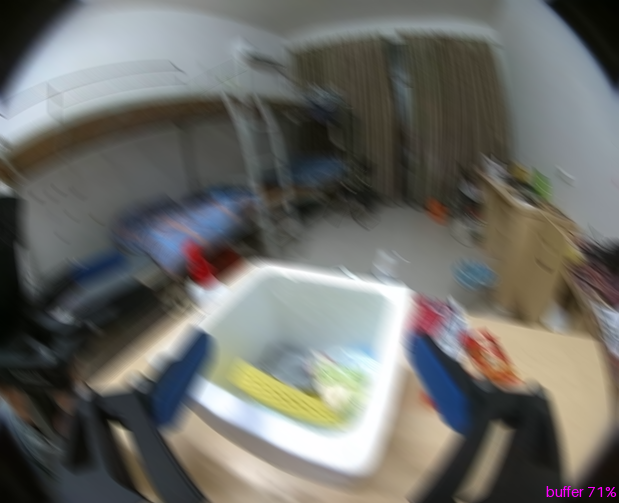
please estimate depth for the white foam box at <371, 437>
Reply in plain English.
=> 10.0 centimeters, roughly.
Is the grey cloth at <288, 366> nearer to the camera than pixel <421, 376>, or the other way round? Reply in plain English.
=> Pixel <421, 376> is in front.
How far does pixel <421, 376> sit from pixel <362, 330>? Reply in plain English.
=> The distance is about 15.4 centimeters.
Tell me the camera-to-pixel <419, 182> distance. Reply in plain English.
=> The camera is 301.1 centimeters from pixel <419, 182>.
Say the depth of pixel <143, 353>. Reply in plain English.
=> It's 34.6 centimeters away.
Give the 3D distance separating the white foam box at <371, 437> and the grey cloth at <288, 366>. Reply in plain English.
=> Somewhere around 17.6 centimeters.
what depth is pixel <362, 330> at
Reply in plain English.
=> The depth is 24.3 centimeters.
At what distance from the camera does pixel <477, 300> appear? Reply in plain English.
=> It's 125.7 centimeters away.
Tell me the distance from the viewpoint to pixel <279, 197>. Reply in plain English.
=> I'd say 186.7 centimeters.
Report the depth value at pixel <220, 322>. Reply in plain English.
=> Pixel <220, 322> sits about 20.6 centimeters away.
